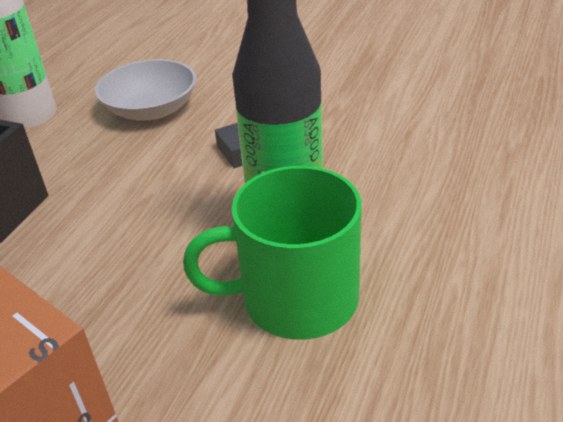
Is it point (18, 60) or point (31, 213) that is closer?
point (31, 213)

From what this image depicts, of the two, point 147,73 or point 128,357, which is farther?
point 147,73

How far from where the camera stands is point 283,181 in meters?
0.458

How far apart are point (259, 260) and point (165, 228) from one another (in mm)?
157

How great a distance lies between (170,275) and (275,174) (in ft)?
0.388

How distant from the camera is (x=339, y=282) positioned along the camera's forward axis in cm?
42.1

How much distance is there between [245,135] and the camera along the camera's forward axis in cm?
45.7

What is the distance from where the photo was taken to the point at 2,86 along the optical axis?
0.643 m

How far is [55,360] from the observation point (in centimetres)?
21.0

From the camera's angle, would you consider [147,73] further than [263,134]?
Yes

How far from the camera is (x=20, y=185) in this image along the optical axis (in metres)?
0.548

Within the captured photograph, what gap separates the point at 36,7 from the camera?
3.023ft

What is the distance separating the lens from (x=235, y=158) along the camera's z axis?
594 millimetres

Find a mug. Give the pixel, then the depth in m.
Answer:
[291, 273], 0.405 m

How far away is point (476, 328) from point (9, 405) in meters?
0.323

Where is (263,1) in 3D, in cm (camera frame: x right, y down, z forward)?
(-1.1, -12.7, 40.1)

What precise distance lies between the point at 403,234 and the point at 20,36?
403 millimetres

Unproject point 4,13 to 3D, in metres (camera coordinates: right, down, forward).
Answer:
(-0.253, -0.181, 0.605)
